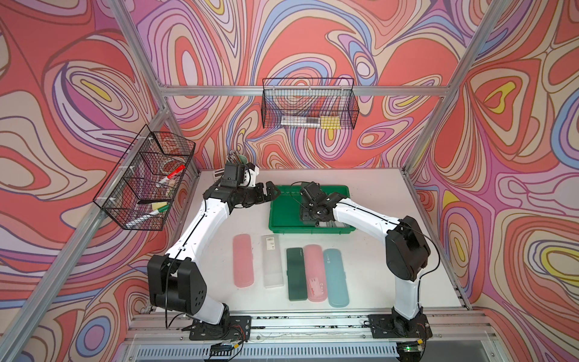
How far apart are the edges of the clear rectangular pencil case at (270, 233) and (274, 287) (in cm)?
21.3
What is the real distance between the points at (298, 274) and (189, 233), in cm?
49.9
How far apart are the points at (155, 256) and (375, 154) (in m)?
1.099
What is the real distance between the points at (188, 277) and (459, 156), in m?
1.025
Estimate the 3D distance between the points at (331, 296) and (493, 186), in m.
0.659
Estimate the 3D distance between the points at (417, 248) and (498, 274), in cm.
43.4
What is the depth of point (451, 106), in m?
0.934
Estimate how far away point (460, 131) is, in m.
0.864
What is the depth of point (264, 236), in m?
0.964
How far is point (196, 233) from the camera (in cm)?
48.9
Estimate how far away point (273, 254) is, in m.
0.909
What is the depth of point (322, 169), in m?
1.270
